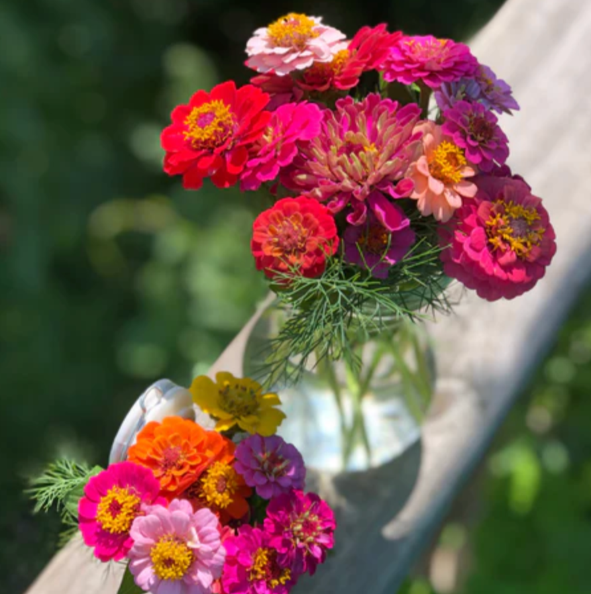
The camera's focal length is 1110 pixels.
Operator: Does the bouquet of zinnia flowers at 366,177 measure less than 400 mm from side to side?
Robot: yep
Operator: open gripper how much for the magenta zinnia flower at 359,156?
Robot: The magenta zinnia flower at 359,156 measures 73 mm across.
